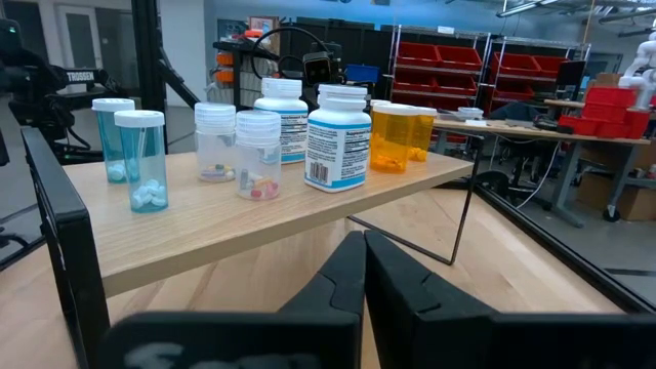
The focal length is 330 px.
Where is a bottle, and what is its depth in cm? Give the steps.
Pixel: (338, 123)
Edge pixels: (334, 191), (342, 86)
Size in pixels = √((342 − 334)² + (191 − 86)²) = 105 px
True size ≈ 8.1 cm
Depth = focal length × true size / size in pixels = 330 × 8.1 / 105 = 25.5 cm
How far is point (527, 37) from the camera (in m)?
4.362
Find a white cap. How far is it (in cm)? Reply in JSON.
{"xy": [128, 118], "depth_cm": 18.7}
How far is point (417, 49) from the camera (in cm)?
424.2
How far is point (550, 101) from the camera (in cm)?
351.7
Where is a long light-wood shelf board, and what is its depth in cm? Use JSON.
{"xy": [212, 224], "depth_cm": 19.5}
